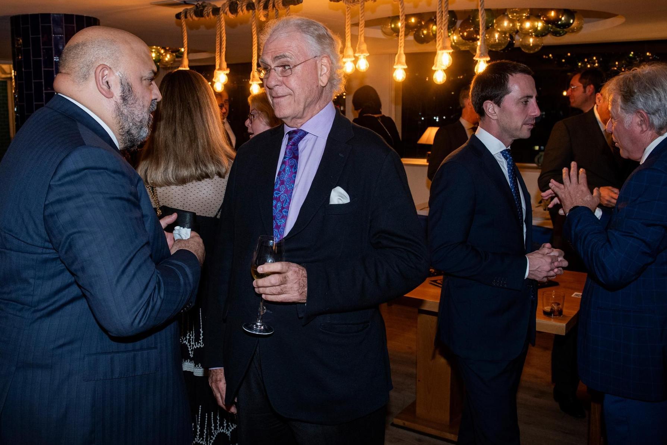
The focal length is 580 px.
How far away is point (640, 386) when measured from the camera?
1946 mm

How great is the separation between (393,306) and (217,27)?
124 inches

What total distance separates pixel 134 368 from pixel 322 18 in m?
5.12

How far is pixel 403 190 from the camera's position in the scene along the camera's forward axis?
67.7 inches

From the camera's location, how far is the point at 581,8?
5.41m

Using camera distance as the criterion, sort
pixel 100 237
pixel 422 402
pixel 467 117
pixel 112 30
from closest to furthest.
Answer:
1. pixel 100 237
2. pixel 112 30
3. pixel 422 402
4. pixel 467 117

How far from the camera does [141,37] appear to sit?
772 cm

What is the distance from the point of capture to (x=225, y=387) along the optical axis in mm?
1882

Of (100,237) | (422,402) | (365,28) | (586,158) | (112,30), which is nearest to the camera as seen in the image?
(100,237)

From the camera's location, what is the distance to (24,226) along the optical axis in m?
1.33

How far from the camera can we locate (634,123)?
2028mm

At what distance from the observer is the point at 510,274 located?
2.19 metres

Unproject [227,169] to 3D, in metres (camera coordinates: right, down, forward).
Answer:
(-0.49, -0.25, 2.72)

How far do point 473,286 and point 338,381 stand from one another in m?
0.84

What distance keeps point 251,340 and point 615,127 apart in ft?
4.90

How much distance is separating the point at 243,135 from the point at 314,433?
9.08 metres

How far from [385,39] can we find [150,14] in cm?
324

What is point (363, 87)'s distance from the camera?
634 centimetres

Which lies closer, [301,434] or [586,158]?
[301,434]

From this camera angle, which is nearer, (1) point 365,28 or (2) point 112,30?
(2) point 112,30

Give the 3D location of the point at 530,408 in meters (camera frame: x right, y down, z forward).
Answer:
(1.27, 1.19, 3.72)

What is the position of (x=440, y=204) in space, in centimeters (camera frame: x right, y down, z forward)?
(42, -7, 226)

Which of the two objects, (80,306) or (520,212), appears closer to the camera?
(80,306)
